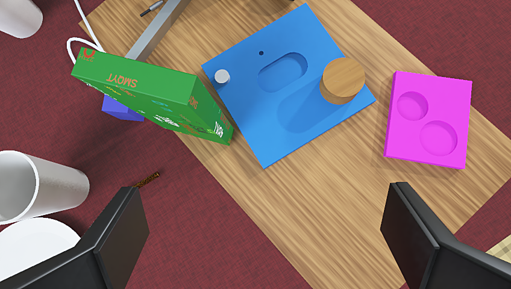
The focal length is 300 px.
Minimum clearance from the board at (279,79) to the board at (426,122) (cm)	2.1
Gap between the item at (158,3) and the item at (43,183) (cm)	24.0
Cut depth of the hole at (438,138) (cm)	0.4
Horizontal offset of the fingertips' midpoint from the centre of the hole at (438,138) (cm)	22.3
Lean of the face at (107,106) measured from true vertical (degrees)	90
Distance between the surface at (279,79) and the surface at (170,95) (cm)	22.1
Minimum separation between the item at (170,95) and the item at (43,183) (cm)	11.6
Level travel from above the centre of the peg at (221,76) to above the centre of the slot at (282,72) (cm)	8.2
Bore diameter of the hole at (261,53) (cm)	0.7
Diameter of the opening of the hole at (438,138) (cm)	4.7
